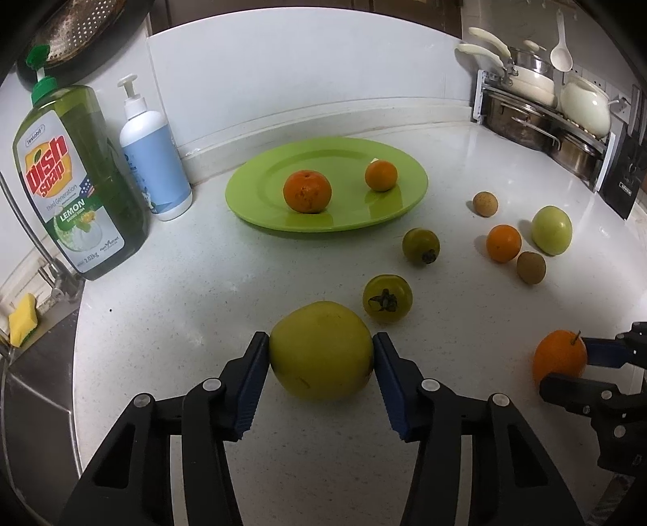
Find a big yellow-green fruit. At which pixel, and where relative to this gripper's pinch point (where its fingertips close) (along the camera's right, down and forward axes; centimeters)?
(322, 366), offset (0.1, 0.1, -3.7)

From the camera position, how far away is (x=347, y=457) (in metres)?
0.100

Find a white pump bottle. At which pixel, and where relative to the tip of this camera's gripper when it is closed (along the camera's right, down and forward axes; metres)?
[154,158], offset (-0.176, -0.158, 0.068)

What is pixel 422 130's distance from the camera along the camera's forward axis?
0.411m

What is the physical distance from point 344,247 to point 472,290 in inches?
4.17

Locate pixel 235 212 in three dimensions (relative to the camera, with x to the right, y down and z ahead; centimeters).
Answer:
(-7.7, -5.7, 21.1)

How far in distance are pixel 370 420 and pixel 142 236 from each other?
11.46 inches

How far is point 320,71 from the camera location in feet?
0.978

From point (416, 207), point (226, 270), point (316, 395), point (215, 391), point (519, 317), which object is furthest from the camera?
point (416, 207)

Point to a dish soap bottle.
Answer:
[77,182]

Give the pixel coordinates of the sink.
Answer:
[37, 384]

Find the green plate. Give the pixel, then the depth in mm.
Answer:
(259,202), 230 mm

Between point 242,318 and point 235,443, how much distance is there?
3.28 inches

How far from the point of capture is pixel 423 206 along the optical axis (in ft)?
0.754

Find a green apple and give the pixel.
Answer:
(551, 230)

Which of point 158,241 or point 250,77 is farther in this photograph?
point 250,77

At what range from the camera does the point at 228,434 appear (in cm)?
6.2

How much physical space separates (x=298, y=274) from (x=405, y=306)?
83 mm

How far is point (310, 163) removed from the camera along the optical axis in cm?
30.0

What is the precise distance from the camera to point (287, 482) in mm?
92

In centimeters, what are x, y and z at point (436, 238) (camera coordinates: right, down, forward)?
(8.4, -2.7, 16.6)

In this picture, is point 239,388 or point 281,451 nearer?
point 239,388

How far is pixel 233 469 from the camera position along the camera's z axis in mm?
96
